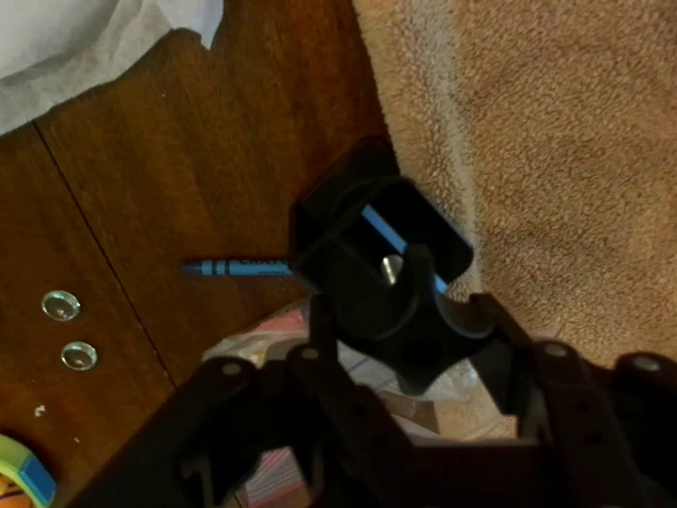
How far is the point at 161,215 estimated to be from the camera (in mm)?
251

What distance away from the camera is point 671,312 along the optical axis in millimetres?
285

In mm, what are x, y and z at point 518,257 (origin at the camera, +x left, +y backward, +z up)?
(-90, -265, -2)

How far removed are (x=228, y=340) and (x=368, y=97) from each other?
0.496 feet

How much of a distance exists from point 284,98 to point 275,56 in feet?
0.058

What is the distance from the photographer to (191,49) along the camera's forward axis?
0.703ft

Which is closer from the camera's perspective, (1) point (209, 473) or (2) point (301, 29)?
(1) point (209, 473)

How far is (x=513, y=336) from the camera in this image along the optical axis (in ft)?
0.455

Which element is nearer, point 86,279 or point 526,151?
point 526,151

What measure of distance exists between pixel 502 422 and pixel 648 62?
0.191m

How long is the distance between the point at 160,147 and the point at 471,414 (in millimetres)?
215

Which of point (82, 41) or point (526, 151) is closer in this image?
point (82, 41)

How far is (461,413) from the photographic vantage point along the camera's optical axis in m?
0.291

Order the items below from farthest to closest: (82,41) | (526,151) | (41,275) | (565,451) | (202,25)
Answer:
(41,275), (526,151), (82,41), (202,25), (565,451)

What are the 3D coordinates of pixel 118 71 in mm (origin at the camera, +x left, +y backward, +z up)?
(92, -213, 77)

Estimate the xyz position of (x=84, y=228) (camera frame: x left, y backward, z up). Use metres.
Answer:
(0.128, -0.253, 0.013)

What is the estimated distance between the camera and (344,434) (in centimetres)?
8.9

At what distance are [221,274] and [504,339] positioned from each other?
16.2 cm

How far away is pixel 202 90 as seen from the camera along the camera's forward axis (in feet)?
0.730

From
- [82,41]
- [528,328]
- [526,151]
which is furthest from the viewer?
[528,328]

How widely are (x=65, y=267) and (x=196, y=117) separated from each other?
111mm

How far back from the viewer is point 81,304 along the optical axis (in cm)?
27.6

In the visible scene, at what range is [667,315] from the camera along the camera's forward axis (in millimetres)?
286
